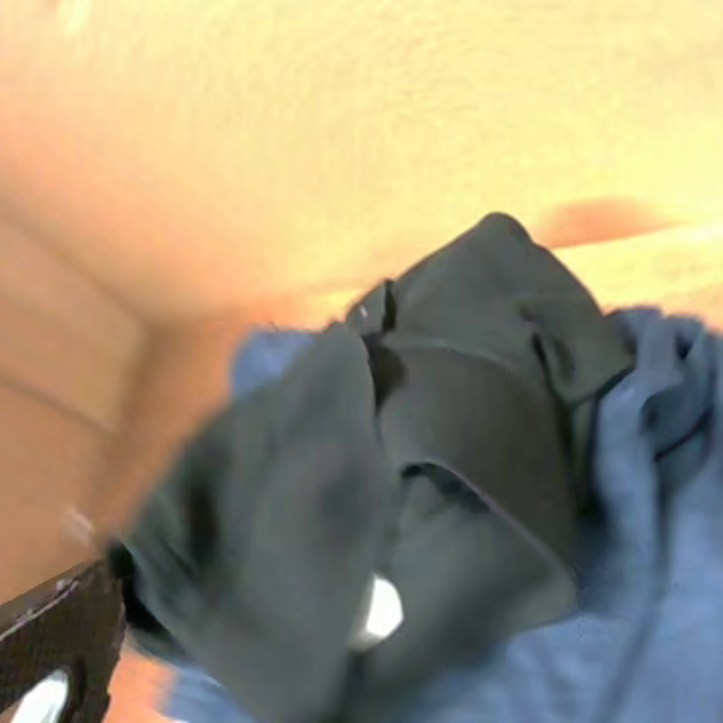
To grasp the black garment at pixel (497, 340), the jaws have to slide right.
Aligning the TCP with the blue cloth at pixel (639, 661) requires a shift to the right.
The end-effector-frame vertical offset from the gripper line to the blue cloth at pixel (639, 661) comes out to 5 in down.
